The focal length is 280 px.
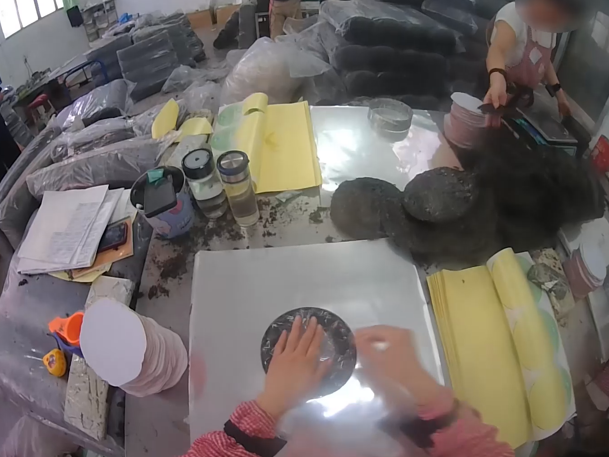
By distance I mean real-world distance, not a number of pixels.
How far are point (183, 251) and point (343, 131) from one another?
63.9cm

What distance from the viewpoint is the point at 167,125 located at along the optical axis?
82.3cm

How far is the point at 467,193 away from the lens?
591 millimetres

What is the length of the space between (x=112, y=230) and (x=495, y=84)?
3.898ft

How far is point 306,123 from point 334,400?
3.181 feet

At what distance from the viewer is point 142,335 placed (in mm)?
353

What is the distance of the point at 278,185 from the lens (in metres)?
0.76

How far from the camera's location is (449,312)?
1.726 feet

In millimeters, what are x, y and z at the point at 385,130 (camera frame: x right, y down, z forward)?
(292, -351, 921)

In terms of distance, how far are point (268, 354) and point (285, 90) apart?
1.78 meters

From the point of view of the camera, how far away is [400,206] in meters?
0.67

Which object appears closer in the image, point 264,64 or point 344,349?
point 344,349

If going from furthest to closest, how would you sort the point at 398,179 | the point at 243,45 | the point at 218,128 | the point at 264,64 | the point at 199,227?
the point at 243,45, the point at 264,64, the point at 218,128, the point at 398,179, the point at 199,227

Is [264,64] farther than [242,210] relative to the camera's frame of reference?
Yes

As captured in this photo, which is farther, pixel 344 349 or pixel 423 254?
pixel 423 254

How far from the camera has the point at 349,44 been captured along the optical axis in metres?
1.45

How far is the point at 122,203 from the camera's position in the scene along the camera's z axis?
0.72 meters

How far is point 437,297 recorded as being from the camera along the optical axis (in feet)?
1.82

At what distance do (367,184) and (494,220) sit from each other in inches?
14.09

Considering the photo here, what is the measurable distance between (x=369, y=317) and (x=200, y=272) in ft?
1.28

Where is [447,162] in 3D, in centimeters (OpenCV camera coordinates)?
(50.7, -23.4, 87.0)

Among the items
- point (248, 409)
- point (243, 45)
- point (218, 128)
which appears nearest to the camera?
point (248, 409)

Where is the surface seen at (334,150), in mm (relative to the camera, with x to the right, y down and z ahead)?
(94, -240, 832)
